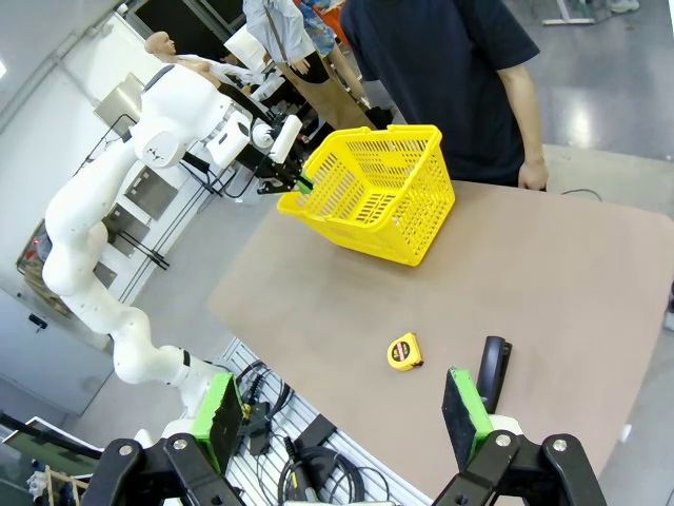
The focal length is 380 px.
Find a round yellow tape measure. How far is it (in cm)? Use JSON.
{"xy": [403, 350], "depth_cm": 66.7}
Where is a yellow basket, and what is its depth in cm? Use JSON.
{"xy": [396, 163], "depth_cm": 86.3}
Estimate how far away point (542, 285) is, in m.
0.591
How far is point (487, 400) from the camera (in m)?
0.511
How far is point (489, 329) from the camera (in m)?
0.613
